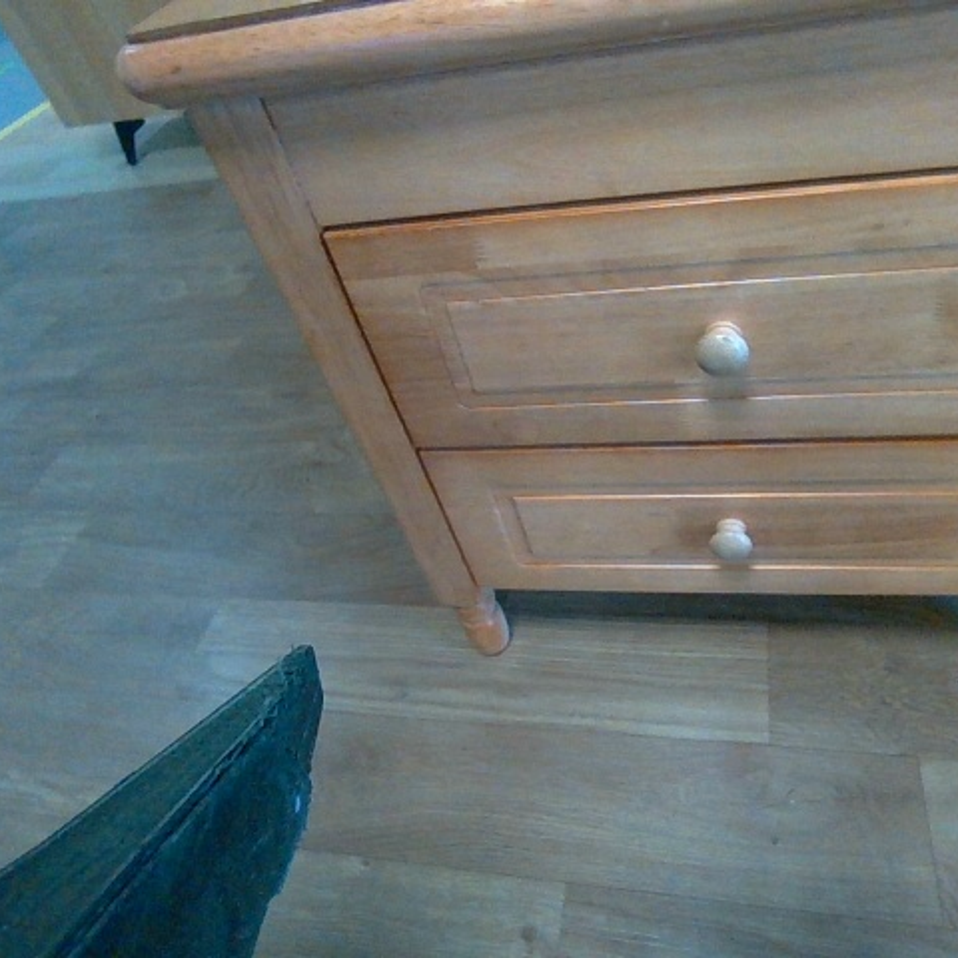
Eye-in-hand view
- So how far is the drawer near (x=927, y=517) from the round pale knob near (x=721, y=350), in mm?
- 188 mm
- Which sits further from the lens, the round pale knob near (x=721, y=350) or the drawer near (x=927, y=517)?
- The drawer
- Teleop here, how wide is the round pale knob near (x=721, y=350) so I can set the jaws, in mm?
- 23 mm
